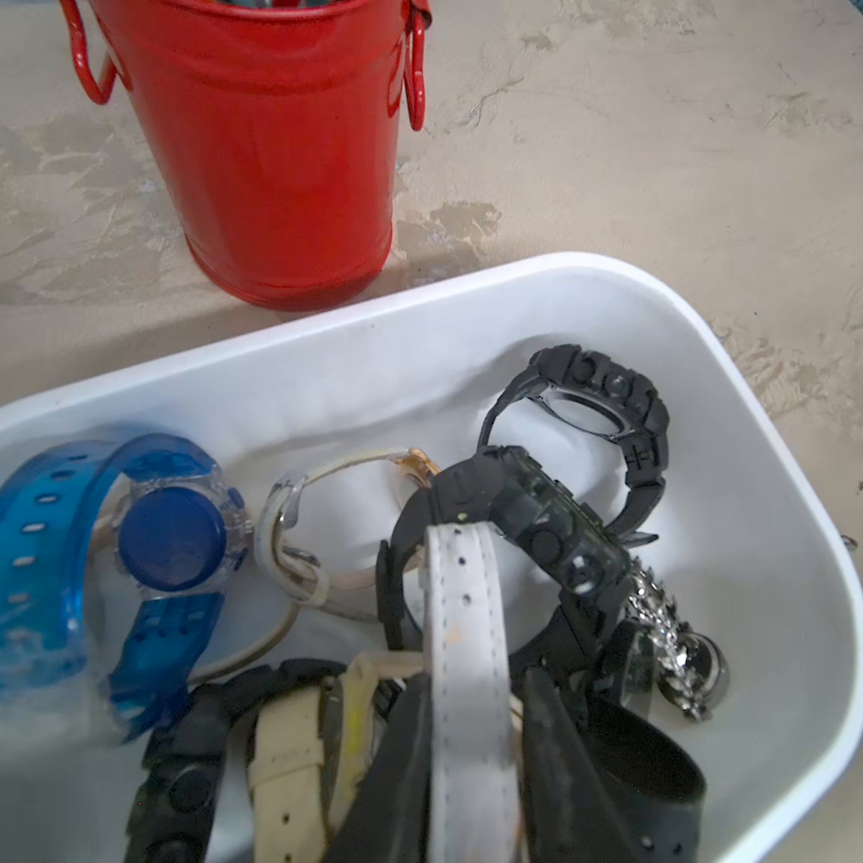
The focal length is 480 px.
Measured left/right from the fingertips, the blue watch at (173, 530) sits 4 inches to the left.
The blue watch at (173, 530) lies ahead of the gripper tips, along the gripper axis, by 2 inches.
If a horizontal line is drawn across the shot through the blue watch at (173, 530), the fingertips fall below it.
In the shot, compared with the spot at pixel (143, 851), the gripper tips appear higher.
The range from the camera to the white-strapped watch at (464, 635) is 3 inches.
